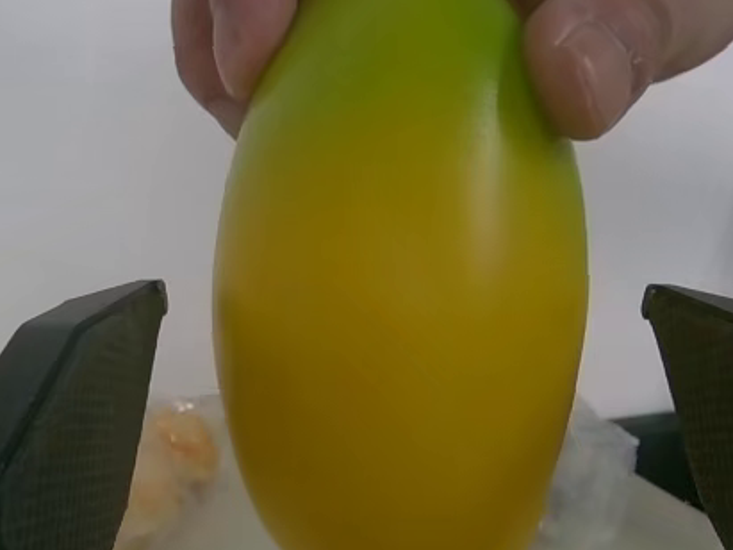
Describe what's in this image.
A person's fingers hold a smooth yellow and green mango-like object between two dark gripper jaws, with clear plastic packaging in the background.
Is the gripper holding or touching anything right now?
No, the jaws are open with gaps on both sides and aren't touching anything.
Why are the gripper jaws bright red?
They aren't red, they're dark grey.
Relative to the camera, is pixel (223, 261) nearer than pixel (102, 511)?
no
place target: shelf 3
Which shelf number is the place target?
Shelf 3
